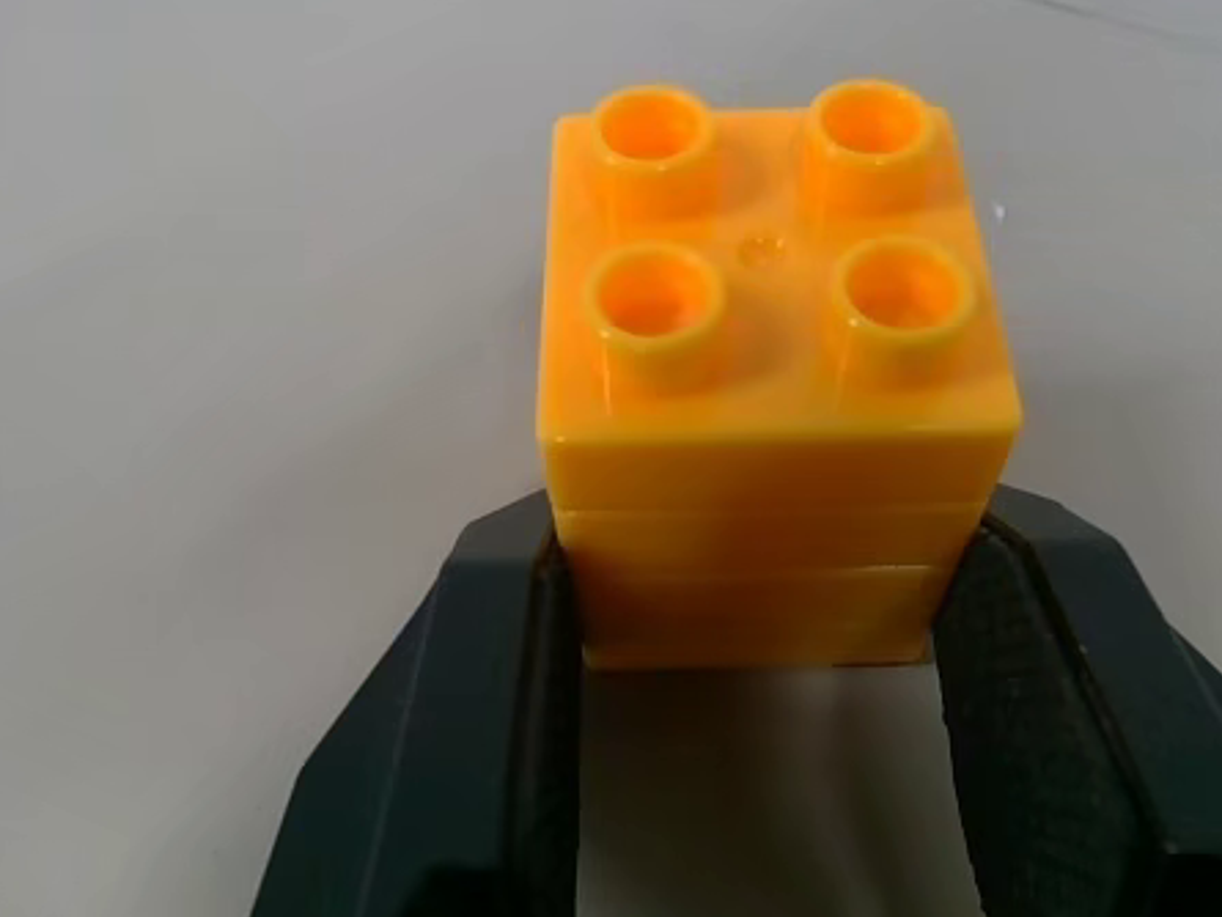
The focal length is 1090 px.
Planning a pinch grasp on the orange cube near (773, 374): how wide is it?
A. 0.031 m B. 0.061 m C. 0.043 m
A.
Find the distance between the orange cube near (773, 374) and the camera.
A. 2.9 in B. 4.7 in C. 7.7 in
A.
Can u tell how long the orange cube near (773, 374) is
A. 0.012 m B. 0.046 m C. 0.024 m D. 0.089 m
B.
